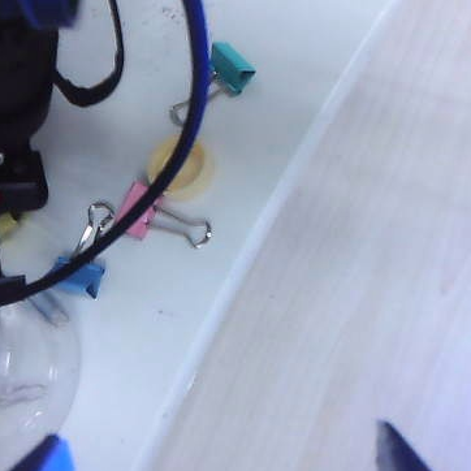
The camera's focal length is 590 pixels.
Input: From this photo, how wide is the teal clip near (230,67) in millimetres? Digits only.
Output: 18
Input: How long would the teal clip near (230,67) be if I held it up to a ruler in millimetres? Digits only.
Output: 28
